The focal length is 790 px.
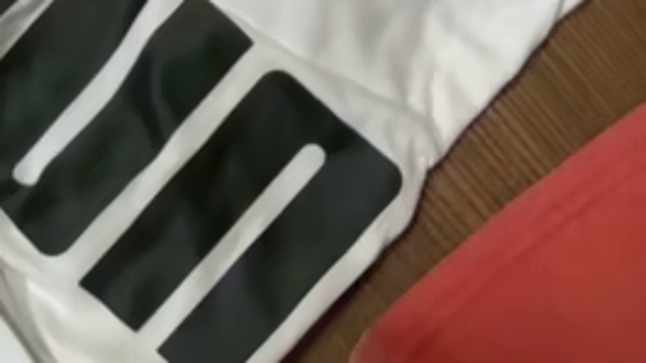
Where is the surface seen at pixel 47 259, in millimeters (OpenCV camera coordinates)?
(-77, 22, 222)

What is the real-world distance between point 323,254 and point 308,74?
5.0cm

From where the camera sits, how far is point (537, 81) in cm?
23.5

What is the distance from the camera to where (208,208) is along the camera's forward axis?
223 mm

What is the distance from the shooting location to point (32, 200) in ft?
0.74

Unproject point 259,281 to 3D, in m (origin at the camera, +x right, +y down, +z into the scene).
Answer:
(-0.018, 0.028, 0.222)

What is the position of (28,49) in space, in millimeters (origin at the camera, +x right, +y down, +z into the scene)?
(-80, -35, 225)

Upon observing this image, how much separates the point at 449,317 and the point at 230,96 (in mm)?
88

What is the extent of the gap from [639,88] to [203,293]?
140 millimetres

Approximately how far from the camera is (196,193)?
22.3 cm

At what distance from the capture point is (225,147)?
8.77 inches

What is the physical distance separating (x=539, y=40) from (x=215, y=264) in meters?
0.11

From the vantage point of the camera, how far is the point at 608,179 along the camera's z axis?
22.8cm

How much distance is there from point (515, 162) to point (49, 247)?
0.442 ft

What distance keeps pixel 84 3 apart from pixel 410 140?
0.316 feet

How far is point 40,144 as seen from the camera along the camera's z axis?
22.5cm

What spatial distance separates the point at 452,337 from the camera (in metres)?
0.23

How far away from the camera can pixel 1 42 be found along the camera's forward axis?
225mm
